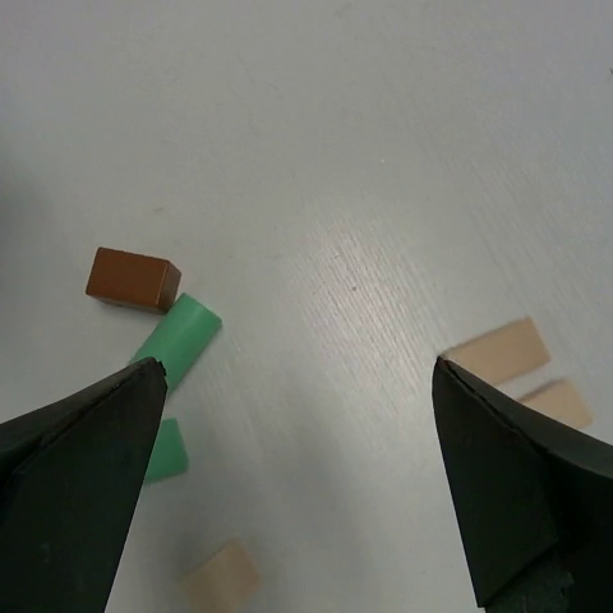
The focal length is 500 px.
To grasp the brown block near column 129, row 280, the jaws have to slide left.
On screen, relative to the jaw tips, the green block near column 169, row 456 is lower.
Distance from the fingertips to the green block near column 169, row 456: 18 centimetres.
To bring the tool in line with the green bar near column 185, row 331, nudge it left.
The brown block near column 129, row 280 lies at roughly 29 centimetres from the camera.
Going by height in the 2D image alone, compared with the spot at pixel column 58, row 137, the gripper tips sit lower.
